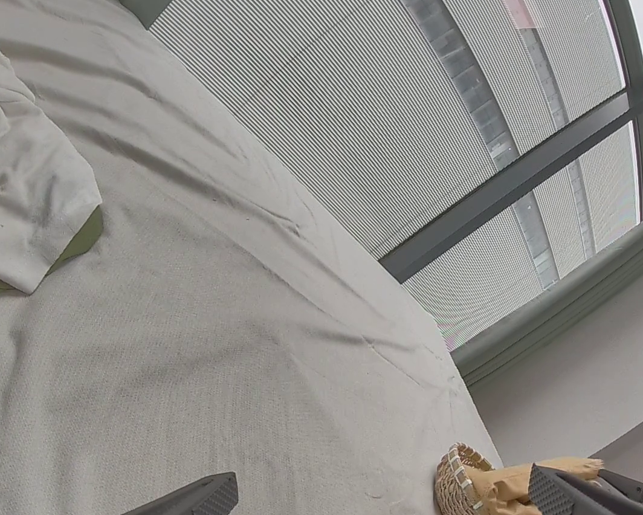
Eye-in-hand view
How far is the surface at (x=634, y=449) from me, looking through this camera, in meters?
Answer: 1.17 m.
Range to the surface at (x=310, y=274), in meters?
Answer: 0.59 m.
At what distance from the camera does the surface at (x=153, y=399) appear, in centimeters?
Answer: 21 cm.
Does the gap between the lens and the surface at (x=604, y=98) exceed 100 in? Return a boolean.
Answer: False
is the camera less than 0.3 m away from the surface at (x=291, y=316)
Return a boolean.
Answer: False
